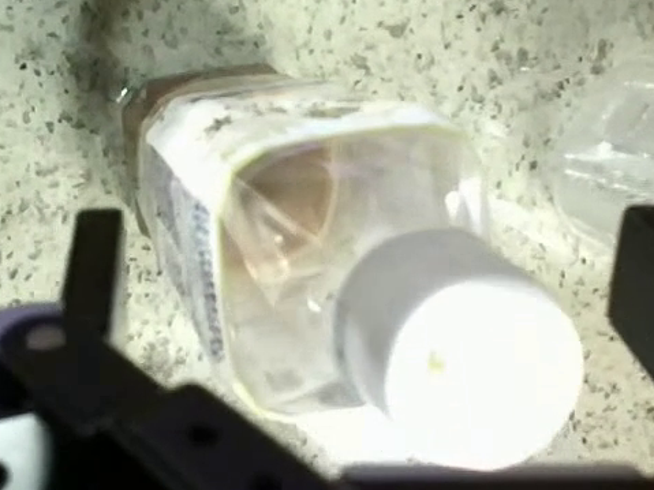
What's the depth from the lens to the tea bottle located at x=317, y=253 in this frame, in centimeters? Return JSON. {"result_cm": 16.9}
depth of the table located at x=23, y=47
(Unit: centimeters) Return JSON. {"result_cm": 32.1}
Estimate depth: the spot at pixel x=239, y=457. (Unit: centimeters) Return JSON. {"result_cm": 9.2}
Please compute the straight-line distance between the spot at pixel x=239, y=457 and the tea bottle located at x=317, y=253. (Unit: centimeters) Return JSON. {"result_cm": 7.9}
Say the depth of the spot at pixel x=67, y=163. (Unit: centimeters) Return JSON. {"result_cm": 33.5}
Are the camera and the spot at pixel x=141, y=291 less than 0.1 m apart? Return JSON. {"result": false}
